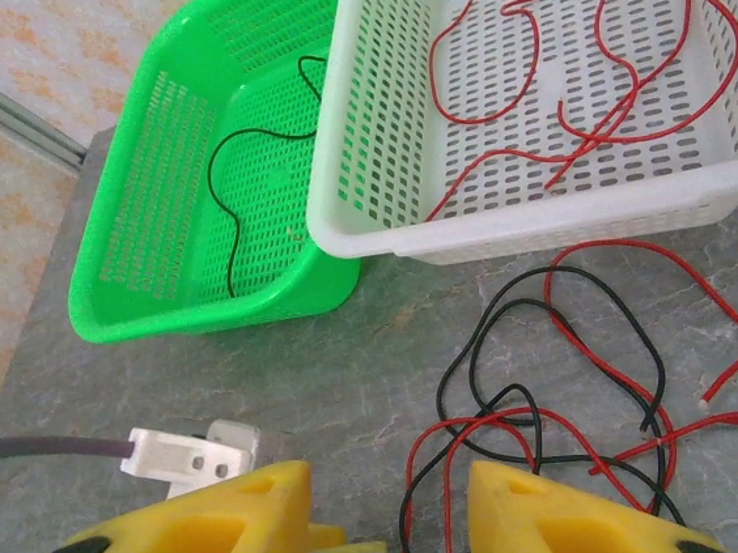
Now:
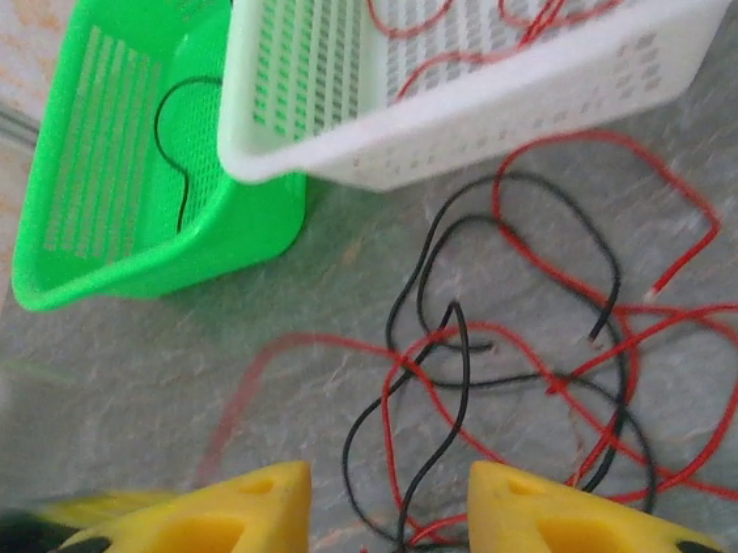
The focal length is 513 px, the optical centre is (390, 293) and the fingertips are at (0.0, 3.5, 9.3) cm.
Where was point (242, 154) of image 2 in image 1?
[334, 232]
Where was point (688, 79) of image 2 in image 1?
[727, 212]
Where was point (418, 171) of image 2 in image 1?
[478, 255]
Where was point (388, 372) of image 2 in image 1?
[437, 436]
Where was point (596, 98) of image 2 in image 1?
[643, 223]
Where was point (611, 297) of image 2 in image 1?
[658, 392]
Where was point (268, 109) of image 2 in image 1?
[350, 185]
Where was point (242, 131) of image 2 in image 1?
[332, 210]
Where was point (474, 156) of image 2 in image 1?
[529, 249]
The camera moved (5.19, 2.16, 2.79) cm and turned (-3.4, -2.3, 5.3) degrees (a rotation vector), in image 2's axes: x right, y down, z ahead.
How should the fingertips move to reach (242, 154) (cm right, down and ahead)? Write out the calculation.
In image 1: (334, 232)
Lens distortion: small
With the camera's turn undone = (334, 232) rotated by (3.4, 2.3, -5.3) degrees = (348, 206)
Shift in x = 348 - 242 = 106 px
Pixels from centre = 348 - 390 = -42 px
Depth = (focal length * move right - pixels from centre * move ahead) / shift = (513 * 5.19 - (-42) * 2.79) / 106 = (2662.47 - (-117.18)) / 106 = 2779.65 / 106 = 26.2 cm
Right of the camera = (x - centre x) * depth / focal length = (242 - 390) * 26.2 / 513 = -7.6 cm
Down from the camera = (y - centre y) * depth / focal length = (154 - 293) * 26.2 / 513 = -7.1 cm
Offset = (right, down, depth) - fingertips = (-7.6, -7.1, 26.2) - (0.0, 3.5, 9.3) = (-7.6, -10.6, 16.9) cm
Would the fingertips close on that exact spot? no
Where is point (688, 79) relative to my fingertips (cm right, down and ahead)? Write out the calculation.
In image 1: (727, 212)
Lens distortion: small
With the camera's turn undone = (727, 212) rotated by (3.4, 2.3, -5.3) degrees = (751, 145)
Shift in y = 145 - 79 = 66 px
Pixels from centre = 145 - 293 = -148 px
Depth = (focal length * move down - pixels from centre * move ahead) / shift = (513 * 2.16 - (-148) * 2.79) / 66 = (1108.08 - (-412.92)) / 66 = 1521 / 66 = 23.0 cm
Right of the camera: about 13.6 cm
Down from the camera: about -9.8 cm
Offset = (right, down, depth) - fingertips = (13.6, -9.8, 23.0) - (0.0, 3.5, 9.3) = (13.6, -13.3, 13.7) cm
Would the fingertips close on that exact spot? no
